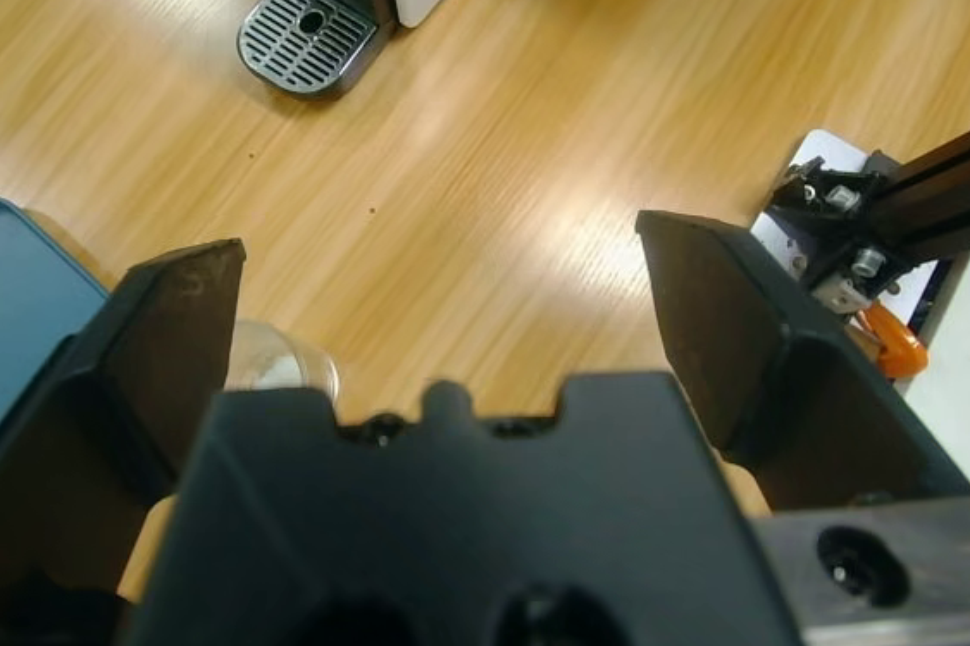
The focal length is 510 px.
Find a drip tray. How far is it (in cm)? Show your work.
Position in the image: (305, 43)
Opposite edges: (251, 12), (359, 72)
Span in pixels = √((359 - 251)² + (72 - 12)²) = 124 px
Actual span ≈ 8.8 cm
Depth = focal length · actual span / span in pixels = 510 · 8.8 / 124 = 36.2 cm
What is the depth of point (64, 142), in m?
0.371
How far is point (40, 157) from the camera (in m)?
0.369
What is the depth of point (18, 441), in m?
0.063
